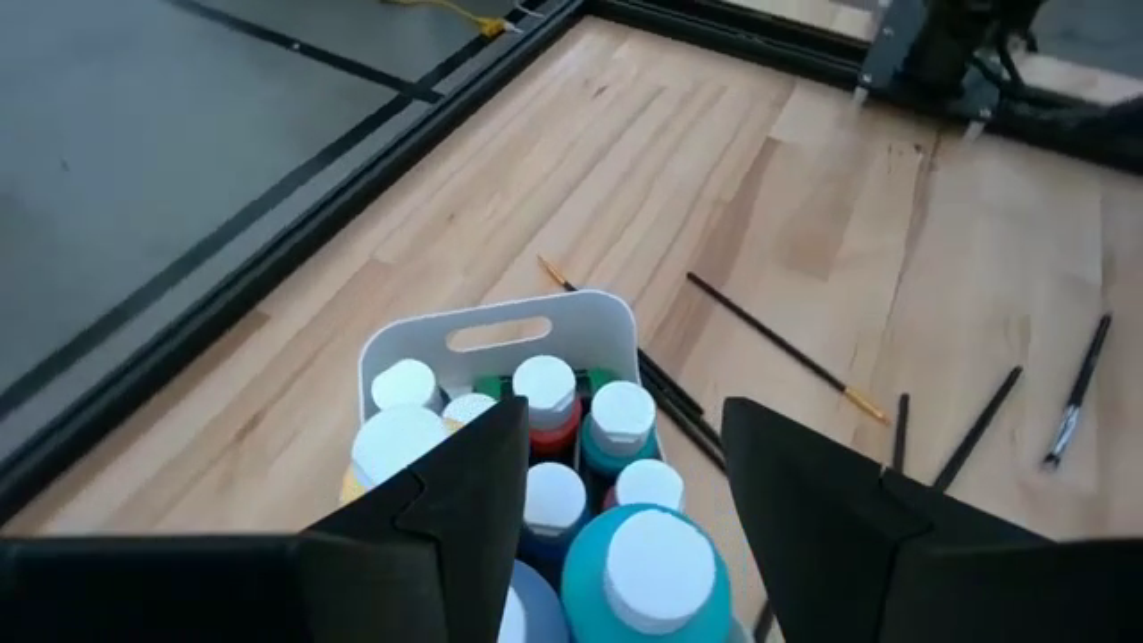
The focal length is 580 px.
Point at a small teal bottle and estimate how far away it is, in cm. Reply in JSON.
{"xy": [645, 592], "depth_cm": 14.0}
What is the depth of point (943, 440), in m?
0.351
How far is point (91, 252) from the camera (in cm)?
153.7
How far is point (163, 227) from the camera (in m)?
1.602
